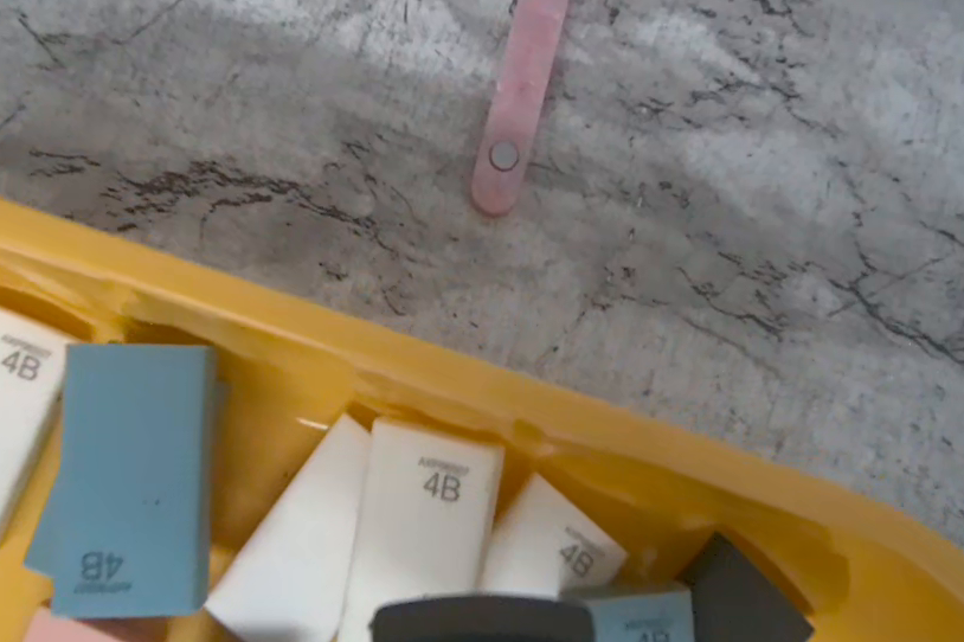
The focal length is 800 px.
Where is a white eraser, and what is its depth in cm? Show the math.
Pixel: (432, 477)
Endpoints: (354, 543), (480, 564)
Size in pixels = sqrt((480 - 354)^2 + (564 - 543)^2) = 128 px
True size ≈ 2.4 cm
Distance = focal length * true size / size in pixels = 800 * 2.4 / 128 = 15.0 cm
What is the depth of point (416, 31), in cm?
19.0
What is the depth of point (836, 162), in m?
0.19
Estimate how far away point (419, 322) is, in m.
0.18
